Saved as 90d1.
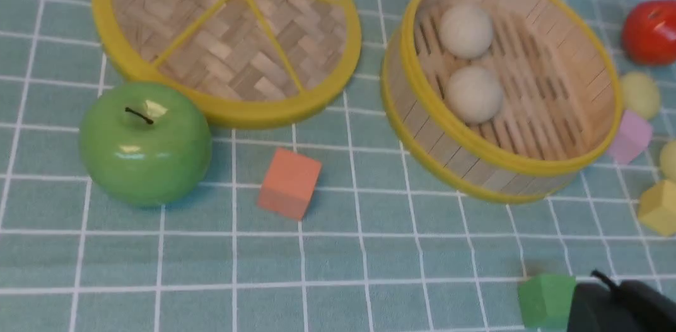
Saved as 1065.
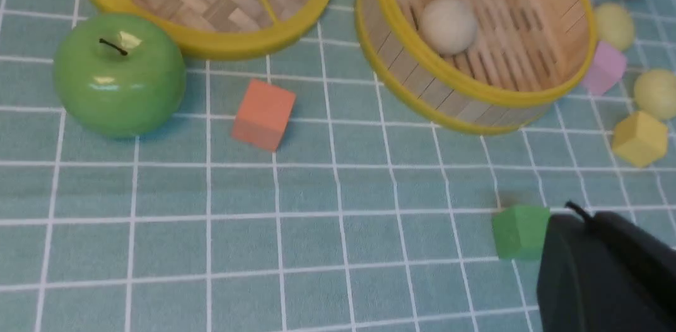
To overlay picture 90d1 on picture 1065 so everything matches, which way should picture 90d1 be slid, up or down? up
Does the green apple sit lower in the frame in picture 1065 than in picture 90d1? no
